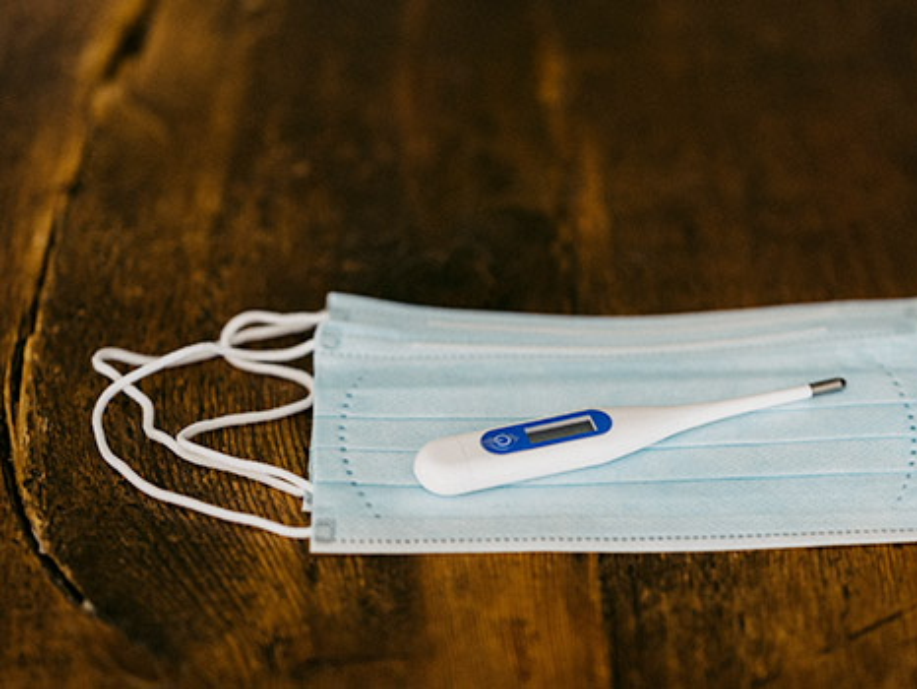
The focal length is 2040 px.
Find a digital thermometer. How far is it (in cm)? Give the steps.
Location: (577, 441)
Edges: (416, 473), (845, 382)
Apparent size = √((845 − 416)² + (473 − 382)²) = 439 px
Actual size ≈ 11.9 cm
Distance from the camera = focal length × actual size / apparent size = 2040 × 11.9 / 439 = 55.3 cm
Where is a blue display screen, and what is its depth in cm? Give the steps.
Location: (546, 432)
Edges: (481, 445), (612, 420)
Apparent size = √((612 − 481)² + (445 − 420)²) = 133 px
Actual size ≈ 3.7 cm
Distance from the camera = focal length × actual size / apparent size = 2040 × 3.7 / 133 = 56.8 cm
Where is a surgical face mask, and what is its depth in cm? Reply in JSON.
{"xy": [612, 365], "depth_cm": 59.4}
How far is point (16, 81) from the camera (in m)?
0.70
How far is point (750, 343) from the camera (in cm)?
60.2
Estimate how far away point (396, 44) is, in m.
0.72
